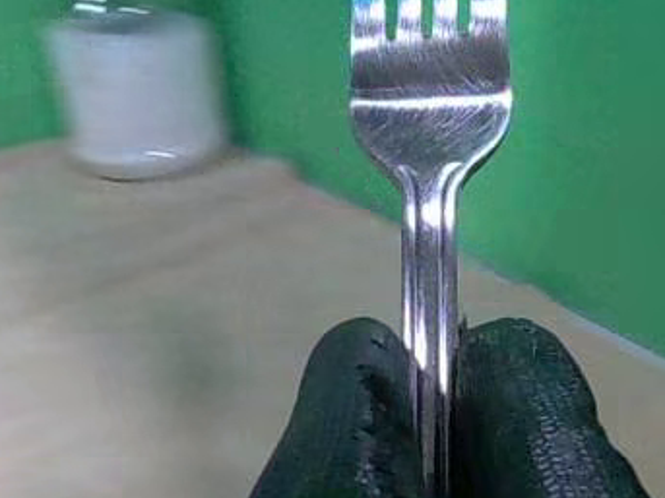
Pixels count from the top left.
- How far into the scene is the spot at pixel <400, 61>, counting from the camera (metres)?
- 0.119 m.
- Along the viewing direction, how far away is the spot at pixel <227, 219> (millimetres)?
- 459 mm.
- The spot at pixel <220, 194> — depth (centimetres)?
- 48.8 cm.
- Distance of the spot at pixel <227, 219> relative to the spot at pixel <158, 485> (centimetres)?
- 20.6 cm.
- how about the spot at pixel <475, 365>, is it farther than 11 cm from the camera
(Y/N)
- N.
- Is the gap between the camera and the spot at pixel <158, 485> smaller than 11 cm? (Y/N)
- N.
